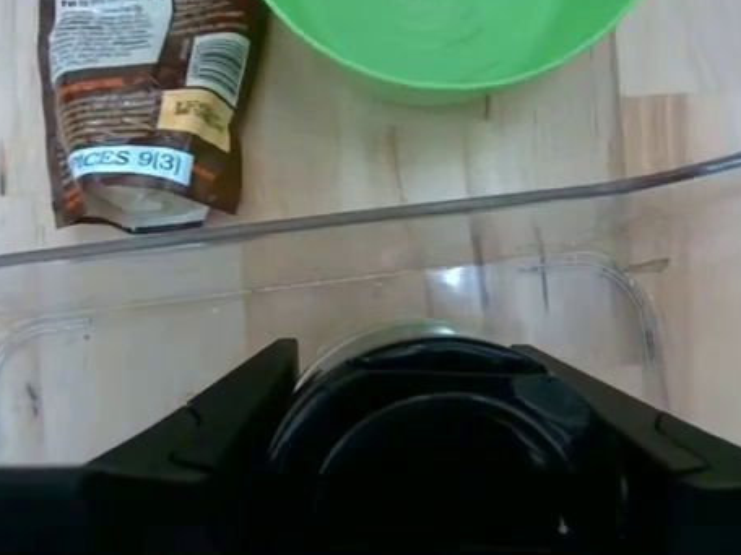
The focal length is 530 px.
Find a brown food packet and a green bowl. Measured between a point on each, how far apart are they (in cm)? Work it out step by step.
Brown food packet: at (148, 43), depth ≈ 17.0 cm
Green bowl: at (444, 39), depth ≈ 17.7 cm
Gap across the image ≈ 9.7 cm
Depth gap = 17.7 - 17.0 = 0.7 cm
Straight-line distance = sqrt(gap across the image^2 + depth gap^2) = sqrt(9.7^2 + 0.7^2) = 9.7 cm
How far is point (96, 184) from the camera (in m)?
0.14
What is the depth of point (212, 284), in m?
0.18
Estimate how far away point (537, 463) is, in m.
0.07
